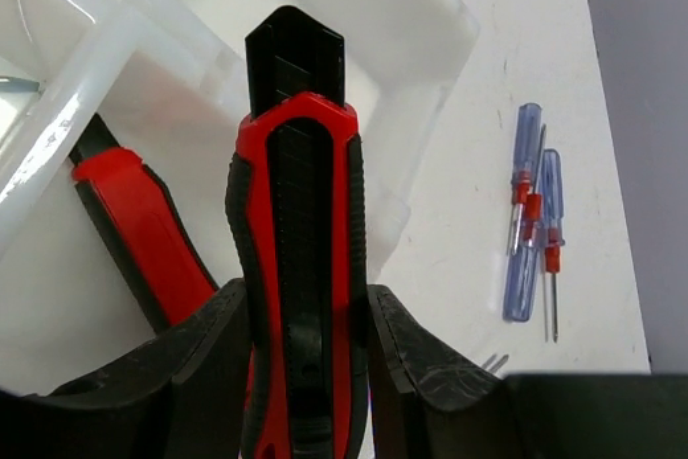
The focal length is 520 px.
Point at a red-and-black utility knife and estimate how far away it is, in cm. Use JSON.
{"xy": [295, 195], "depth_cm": 12.0}
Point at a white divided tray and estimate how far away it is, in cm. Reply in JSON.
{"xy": [129, 12], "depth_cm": 15.3}
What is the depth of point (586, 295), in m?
0.496
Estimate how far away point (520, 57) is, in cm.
43.0
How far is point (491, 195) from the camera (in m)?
0.404
